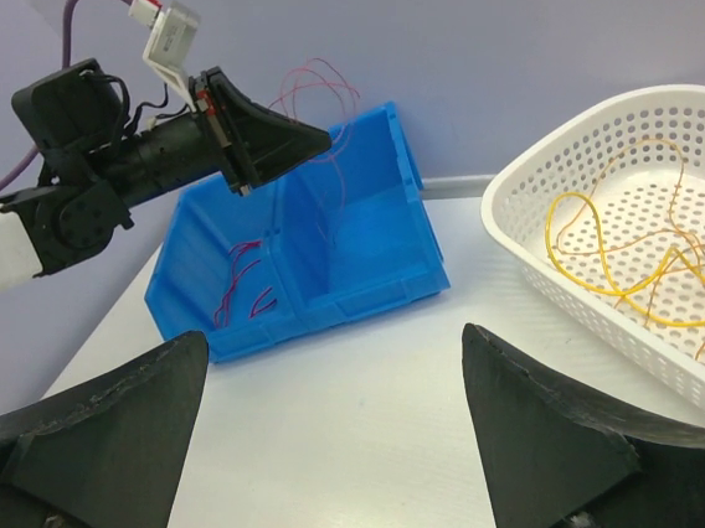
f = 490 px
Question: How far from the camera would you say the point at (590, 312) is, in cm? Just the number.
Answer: 36.3

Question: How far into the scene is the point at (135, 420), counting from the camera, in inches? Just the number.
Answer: 3.9

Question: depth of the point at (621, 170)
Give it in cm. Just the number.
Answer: 50.1

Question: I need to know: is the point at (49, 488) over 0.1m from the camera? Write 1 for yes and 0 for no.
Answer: 0

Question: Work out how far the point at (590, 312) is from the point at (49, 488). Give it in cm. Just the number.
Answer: 36.7

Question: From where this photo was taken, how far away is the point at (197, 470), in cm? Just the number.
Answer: 46.7

